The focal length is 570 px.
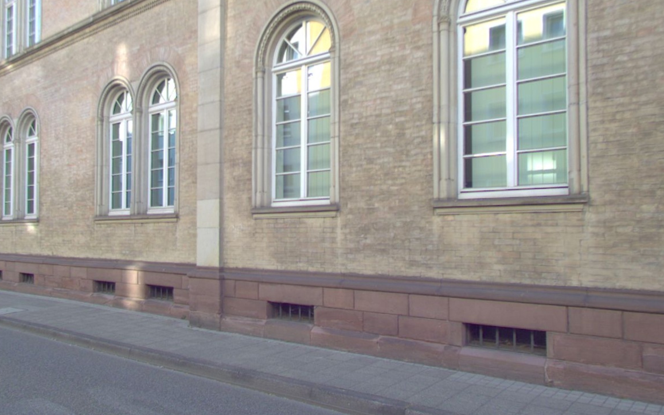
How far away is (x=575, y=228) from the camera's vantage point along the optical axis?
586cm

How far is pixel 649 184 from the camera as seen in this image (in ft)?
18.2

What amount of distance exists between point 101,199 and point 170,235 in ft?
8.27

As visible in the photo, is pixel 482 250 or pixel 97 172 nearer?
pixel 482 250

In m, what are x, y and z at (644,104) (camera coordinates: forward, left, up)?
(5.58, -2.75, 0.89)

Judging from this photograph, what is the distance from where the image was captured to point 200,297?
8.66 metres

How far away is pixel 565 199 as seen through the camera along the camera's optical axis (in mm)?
5846

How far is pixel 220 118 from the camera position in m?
8.74

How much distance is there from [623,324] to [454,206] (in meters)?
1.89

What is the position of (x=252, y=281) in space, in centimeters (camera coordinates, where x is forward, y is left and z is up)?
(815, 115, -103)

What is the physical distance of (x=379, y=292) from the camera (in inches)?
273

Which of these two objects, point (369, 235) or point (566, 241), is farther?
point (369, 235)

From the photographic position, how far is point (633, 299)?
553 centimetres

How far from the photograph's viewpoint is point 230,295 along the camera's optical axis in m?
8.43

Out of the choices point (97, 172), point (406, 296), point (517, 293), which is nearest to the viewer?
point (517, 293)

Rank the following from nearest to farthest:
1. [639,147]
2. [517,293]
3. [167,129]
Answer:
[639,147]
[517,293]
[167,129]

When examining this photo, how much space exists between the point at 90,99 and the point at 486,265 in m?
9.07

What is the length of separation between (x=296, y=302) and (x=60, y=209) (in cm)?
740

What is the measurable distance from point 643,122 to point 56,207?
11.4 metres

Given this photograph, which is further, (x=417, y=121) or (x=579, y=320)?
(x=417, y=121)

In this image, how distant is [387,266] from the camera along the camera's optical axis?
7.04m

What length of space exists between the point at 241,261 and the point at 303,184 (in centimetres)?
147

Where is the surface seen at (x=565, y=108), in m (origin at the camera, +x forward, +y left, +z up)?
(6.54, -2.45, 1.03)
